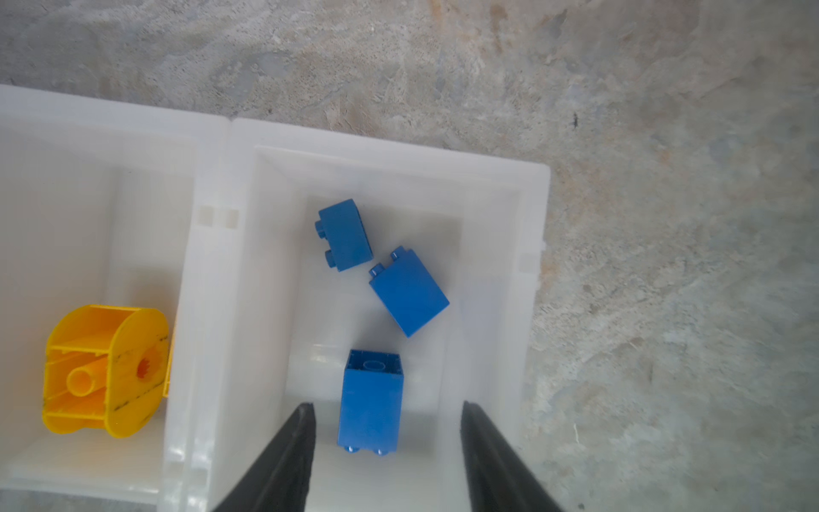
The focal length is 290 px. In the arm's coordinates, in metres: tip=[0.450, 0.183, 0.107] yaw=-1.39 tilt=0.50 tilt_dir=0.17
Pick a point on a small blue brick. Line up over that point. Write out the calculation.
Small blue brick: at (345, 234)
Going straight down, the gripper lands at: (385, 345)
Gap right in the image ≈ -0.021 m
Gap up in the image ≈ 0.063 m
Image right, in the arm's axes = (cos(yaw), sin(yaw)) = (cos(-1.39), sin(-1.39)) = (0.180, -0.984)
Image up, in the arm's axes = (-sin(yaw), cos(yaw)) = (0.984, 0.180)
Move = gap right * image right + gap up * image up = -0.021 * (0.180, -0.984) + 0.063 * (0.984, 0.180) = (0.058, 0.032) m
Goal = tip + move = (0.450, 0.183) + (0.058, 0.032) = (0.508, 0.215) m
Distance to move = sqrt(0.058^2 + 0.032^2) = 0.066 m
Lined up already (within 0.02 m)? 0.066 >= 0.02, so no
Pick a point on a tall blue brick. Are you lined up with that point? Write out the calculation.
Tall blue brick: at (371, 400)
Going straight down, the gripper lands at: (385, 345)
Gap right in the image ≈ -0.007 m
Gap up in the image ≈ -0.019 m
Image right, in the arm's axes = (cos(yaw), sin(yaw)) = (cos(-1.39), sin(-1.39)) = (0.180, -0.984)
Image up, in the arm's axes = (-sin(yaw), cos(yaw)) = (0.984, 0.180)
Move = gap right * image right + gap up * image up = -0.007 * (0.180, -0.984) + (-0.019) * (0.984, 0.180) = (-0.020, 0.003) m
Goal = tip + move = (0.450, 0.183) + (-0.020, 0.003) = (0.430, 0.186) m
Distance to move = sqrt((-0.020)^2 + 0.003^2) = 0.02022 m
Lined up (within 0.02 m)? 0.02022 >= 0.02, so no
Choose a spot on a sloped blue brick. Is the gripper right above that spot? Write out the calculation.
Sloped blue brick: at (409, 290)
Going straight down, the gripper lands at: (385, 345)
Gap right in the image ≈ 0.014 m
Gap up in the image ≈ 0.034 m
Image right, in the arm's axes = (cos(yaw), sin(yaw)) = (cos(-1.39), sin(-1.39)) = (0.180, -0.984)
Image up, in the arm's axes = (-sin(yaw), cos(yaw)) = (0.984, 0.180)
Move = gap right * image right + gap up * image up = 0.014 * (0.180, -0.984) + 0.034 * (0.984, 0.180) = (0.036, -0.008) m
Goal = tip + move = (0.450, 0.183) + (0.036, -0.008) = (0.486, 0.175) m
Distance to move = sqrt(0.036^2 + (-0.008)^2) = 0.037 m
Lined up (within 0.02 m)? 0.037 >= 0.02, so no
